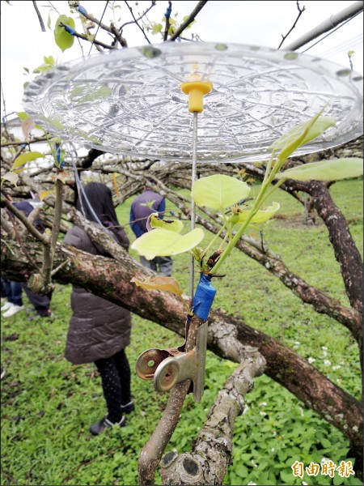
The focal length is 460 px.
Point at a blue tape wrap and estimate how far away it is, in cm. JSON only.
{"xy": [204, 297], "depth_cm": 37.5}
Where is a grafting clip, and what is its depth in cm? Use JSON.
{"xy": [176, 364], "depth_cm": 35.7}
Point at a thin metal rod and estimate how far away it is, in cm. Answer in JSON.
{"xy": [192, 207], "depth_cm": 38.5}
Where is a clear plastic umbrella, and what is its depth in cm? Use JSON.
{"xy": [188, 93], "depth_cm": 39.3}
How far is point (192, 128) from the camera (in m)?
0.455
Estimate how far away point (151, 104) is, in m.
0.431
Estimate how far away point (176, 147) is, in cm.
49.5
